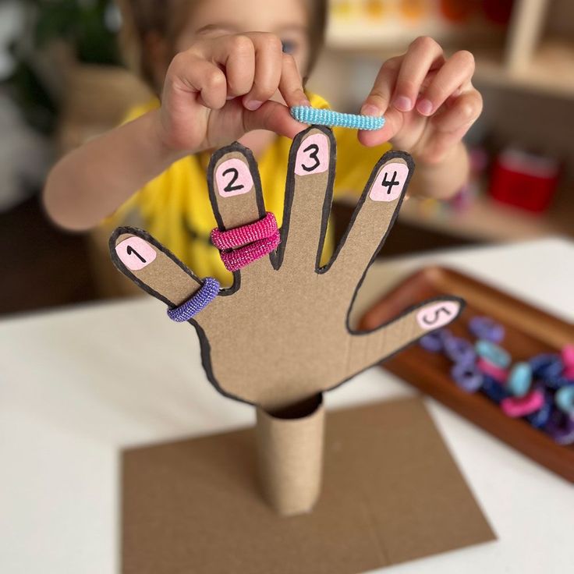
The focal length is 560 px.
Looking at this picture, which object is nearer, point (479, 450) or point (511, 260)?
point (479, 450)

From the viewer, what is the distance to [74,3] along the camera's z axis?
55.4 inches

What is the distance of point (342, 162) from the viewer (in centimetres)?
63

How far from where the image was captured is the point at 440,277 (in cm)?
75

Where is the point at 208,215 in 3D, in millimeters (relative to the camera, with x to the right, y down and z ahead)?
(-108, -98, 774)

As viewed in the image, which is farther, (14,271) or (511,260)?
(14,271)

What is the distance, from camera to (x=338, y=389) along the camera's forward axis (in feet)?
2.02

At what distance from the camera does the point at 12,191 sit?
1.89m

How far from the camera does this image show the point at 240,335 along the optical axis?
0.40m

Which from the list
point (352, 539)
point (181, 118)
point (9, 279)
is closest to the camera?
point (181, 118)

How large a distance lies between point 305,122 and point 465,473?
0.38 metres

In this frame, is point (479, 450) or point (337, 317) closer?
point (337, 317)

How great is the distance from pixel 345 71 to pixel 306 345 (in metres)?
1.29

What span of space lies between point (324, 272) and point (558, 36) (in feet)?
4.23

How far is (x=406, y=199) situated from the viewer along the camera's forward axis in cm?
41

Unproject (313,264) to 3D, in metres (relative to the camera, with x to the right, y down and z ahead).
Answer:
(0.02, -0.02, 0.38)

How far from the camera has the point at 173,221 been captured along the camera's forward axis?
2.60 ft

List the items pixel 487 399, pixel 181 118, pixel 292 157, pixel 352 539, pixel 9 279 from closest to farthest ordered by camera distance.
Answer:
pixel 292 157
pixel 181 118
pixel 352 539
pixel 487 399
pixel 9 279

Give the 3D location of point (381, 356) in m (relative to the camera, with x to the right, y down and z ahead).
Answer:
(0.08, 0.06, 0.45)

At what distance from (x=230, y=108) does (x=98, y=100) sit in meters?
1.11

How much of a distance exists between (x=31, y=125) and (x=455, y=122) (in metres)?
1.68

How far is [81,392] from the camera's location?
61 centimetres

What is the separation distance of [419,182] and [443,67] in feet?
0.49
